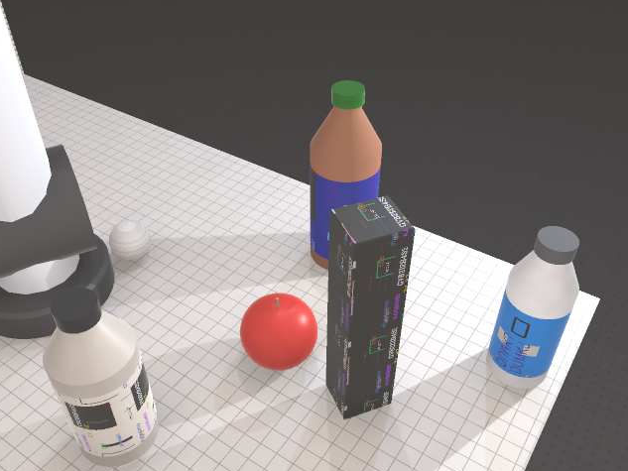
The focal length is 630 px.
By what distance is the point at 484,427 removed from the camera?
51.7 centimetres

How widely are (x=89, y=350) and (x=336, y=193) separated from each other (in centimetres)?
27.0

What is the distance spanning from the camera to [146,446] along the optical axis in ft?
1.629

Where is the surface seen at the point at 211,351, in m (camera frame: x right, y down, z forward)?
(-0.094, 0.107, 0.577)

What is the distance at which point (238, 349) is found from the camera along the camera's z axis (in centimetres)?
57.9

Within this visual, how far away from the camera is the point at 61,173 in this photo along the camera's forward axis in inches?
21.45

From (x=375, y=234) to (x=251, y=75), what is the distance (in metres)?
2.176

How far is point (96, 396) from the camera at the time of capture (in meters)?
0.432

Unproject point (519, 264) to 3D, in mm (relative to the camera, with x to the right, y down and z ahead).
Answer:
(163, 23, 500)

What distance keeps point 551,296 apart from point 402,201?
4.517 feet

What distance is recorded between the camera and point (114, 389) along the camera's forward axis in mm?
437

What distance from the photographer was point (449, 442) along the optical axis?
506mm

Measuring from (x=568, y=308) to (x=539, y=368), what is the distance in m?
0.070

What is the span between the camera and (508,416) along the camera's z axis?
525mm

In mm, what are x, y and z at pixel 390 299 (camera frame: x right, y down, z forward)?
(54, 46, 445)

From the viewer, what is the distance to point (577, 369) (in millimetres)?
1380
